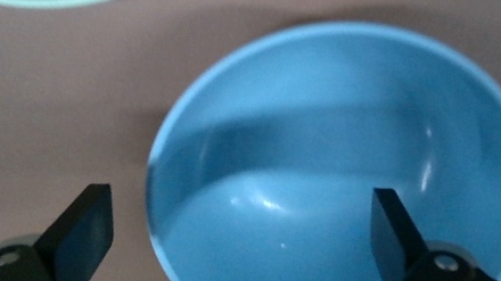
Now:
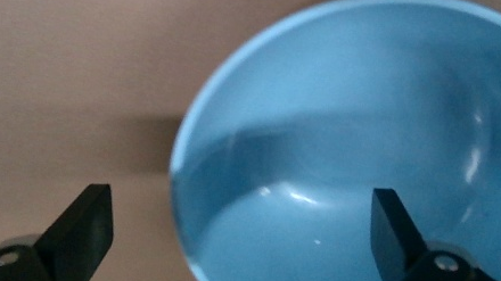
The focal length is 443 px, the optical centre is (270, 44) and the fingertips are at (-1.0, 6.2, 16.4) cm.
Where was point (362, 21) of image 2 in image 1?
[323, 42]
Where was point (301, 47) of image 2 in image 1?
[268, 66]
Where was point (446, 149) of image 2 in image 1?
[403, 158]
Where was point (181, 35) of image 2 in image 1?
[159, 57]
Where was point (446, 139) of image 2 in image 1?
[402, 149]
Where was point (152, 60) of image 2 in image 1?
[132, 79]
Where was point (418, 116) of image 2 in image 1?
[376, 129]
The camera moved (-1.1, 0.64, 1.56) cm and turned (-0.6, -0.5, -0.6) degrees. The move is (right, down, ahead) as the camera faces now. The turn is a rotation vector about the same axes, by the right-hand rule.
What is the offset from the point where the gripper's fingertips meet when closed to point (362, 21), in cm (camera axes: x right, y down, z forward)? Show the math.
Match in image 1: (323, 42)
Lens distortion: small
Without the rotation = (323, 42) rotated by (0.6, 0.5, 0.6) degrees = (327, 38)
Parallax in x = 327 - 362 = -35 px
Pixels from centre = 327 - 270 = 57 px
Depth = (focal length * move right - pixels from centre * move ahead) / parallax = (443 * (-1.1) - 57 * 1.56) / (-35) = (-487.3 - 88.92) / (-35) = -576.22 / (-35) = 16.5 cm
Right of the camera = (x - centre x) * depth / focal length = (362 - 270) * 16.5 / 443 = 3.4 cm
Down from the camera = (y - centre y) * depth / focal length = (21 - 44) * 16.5 / 443 = -0.9 cm
Offset = (right, down, depth) - fingertips = (3.4, -0.9, 16.5) - (-1.0, 6.2, 16.4) = (4.4, -7.1, 0.1) cm
Would the fingertips close on that exact spot? no
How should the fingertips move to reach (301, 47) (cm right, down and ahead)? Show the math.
Match in image 1: (268, 66)
Lens distortion: small
Without the rotation = (268, 66) rotated by (0.6, 0.5, 0.6) degrees = (272, 61)
Parallax in x = 272 - 301 = -29 px
Pixels from centre = 272 - 270 = 2 px
Depth = (focal length * move right - pixels from centre * move ahead) / parallax = (443 * (-1.1) - 2 * 1.56) / (-29) = (-487.3 - 3.12) / (-29) = -490.42 / (-29) = 16.9 cm
Right of the camera = (x - centre x) * depth / focal length = (301 - 270) * 16.9 / 443 = 1.2 cm
Down from the camera = (y - centre y) * depth / focal length = (47 - 44) * 16.9 / 443 = 0.1 cm
Offset = (right, down, depth) - fingertips = (1.2, 0.1, 16.9) - (-1.0, 6.2, 16.4) = (2.2, -6.1, 0.5) cm
Would the fingertips close on that exact spot? no
